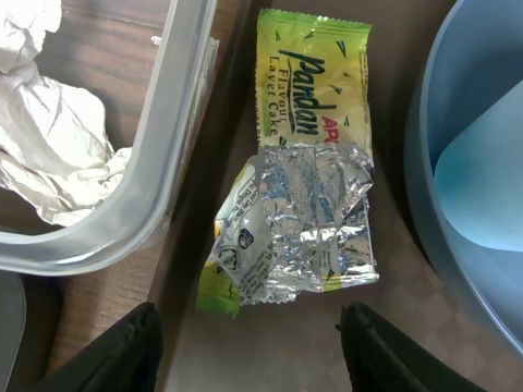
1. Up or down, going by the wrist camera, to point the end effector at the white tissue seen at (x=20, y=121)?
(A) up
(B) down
(A)
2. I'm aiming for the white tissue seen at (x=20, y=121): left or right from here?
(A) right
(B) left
(B)
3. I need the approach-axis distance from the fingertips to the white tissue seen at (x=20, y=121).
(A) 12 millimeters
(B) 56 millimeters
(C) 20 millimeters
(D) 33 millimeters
(B)
